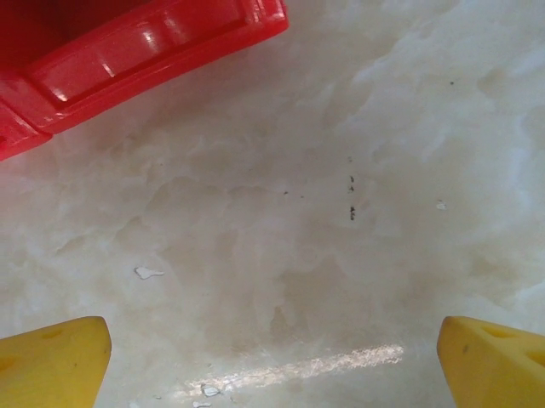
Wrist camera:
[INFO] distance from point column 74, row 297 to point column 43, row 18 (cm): 14.7
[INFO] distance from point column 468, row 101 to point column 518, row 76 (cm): 2.2
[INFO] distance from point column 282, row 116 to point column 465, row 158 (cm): 8.7
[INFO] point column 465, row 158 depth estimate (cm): 15.0
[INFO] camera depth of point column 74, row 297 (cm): 19.1
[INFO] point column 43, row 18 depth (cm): 16.3
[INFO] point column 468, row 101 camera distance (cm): 14.9
